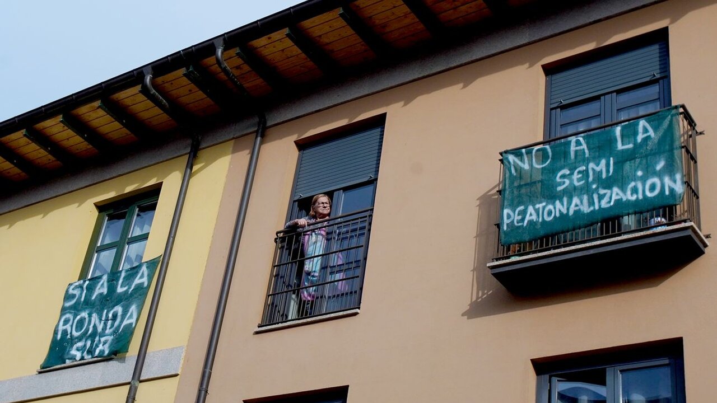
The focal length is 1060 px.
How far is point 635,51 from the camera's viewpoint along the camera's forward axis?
1091cm

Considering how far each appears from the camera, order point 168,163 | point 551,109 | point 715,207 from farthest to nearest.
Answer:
point 168,163, point 551,109, point 715,207

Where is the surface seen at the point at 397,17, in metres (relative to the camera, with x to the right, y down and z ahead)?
(0.46, -2.13, 12.23)

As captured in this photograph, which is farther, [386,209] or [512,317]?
[386,209]

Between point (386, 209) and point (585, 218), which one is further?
point (386, 209)

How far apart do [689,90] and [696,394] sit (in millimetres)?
3169

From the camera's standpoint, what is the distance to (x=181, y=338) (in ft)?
39.8

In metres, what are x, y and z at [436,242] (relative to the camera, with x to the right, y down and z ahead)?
(0.79, 0.42, 10.73)

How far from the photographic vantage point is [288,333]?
11.2 metres

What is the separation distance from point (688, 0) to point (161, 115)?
23.1 ft

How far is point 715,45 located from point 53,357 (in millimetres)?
8465

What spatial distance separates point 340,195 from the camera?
12406 millimetres

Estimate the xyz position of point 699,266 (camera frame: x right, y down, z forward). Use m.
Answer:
(2.87, 0.55, 8.91)

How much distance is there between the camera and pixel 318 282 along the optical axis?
1146 cm

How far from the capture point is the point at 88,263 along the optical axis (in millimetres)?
14227

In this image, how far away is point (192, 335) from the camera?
39.5 ft

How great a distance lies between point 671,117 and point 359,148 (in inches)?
166

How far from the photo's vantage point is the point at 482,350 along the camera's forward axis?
9.64m

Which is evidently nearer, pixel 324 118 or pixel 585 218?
pixel 585 218

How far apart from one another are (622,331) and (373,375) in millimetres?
2492

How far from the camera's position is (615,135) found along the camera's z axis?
9.75m

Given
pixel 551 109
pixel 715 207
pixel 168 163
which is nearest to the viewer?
pixel 715 207

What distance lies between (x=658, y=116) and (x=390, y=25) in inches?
154
